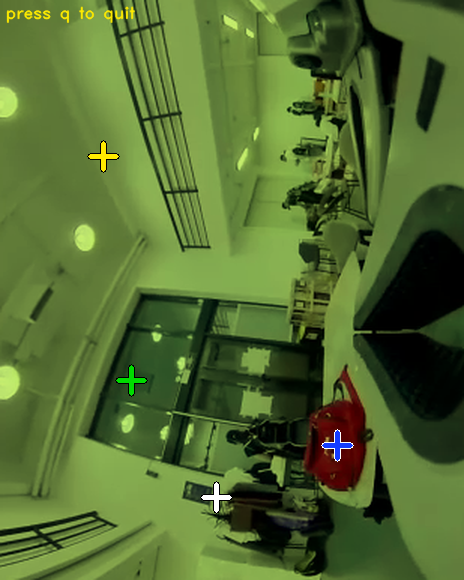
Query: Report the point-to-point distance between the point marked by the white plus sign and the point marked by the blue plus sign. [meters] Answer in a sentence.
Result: The vector from the point marked by the white plus sign to the point marked by the blue plus sign has a length of 3.14 m.
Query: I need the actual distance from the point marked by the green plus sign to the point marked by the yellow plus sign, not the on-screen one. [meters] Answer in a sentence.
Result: The distance from the point marked by the green plus sign to the point marked by the yellow plus sign is 4.91 m.
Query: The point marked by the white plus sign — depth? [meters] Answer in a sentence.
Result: Looking through the camera, the point marked by the white plus sign is about 2.52 m away.
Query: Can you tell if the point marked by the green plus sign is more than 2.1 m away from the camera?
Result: yes
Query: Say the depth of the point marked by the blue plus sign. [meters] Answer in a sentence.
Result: The range from the camera to the point marked by the blue plus sign is 0.69 m.
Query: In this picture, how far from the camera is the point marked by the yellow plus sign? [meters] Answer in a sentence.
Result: Along the camera's viewing axis, the point marked by the yellow plus sign is 4.53 m out.
